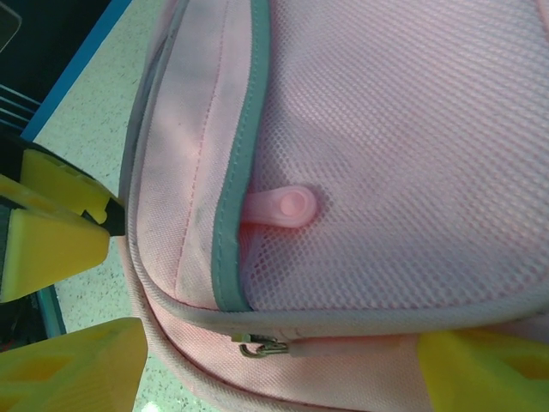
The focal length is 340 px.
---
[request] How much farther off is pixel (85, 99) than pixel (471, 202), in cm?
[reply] 38
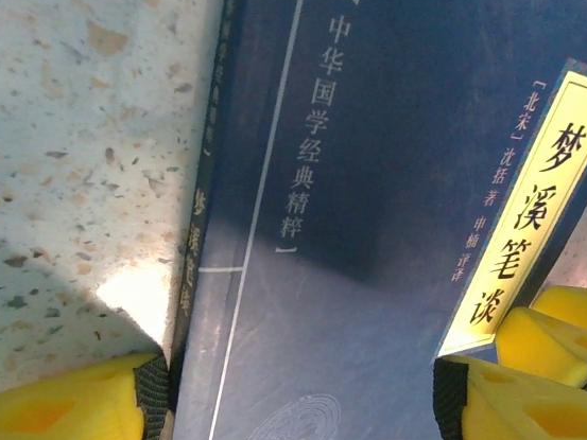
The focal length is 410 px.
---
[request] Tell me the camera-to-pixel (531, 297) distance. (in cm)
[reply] 15
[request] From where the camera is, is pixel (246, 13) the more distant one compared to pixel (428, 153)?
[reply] No.
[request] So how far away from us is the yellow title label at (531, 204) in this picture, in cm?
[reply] 12
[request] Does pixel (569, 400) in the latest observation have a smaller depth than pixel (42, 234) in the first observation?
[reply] Yes.
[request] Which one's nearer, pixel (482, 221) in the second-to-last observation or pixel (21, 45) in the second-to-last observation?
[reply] pixel (482, 221) in the second-to-last observation
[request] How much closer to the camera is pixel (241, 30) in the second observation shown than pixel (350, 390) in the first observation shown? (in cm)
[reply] 3
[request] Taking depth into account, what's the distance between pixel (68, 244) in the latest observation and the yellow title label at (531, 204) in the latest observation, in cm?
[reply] 12
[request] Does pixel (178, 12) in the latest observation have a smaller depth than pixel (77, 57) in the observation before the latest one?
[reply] Yes.
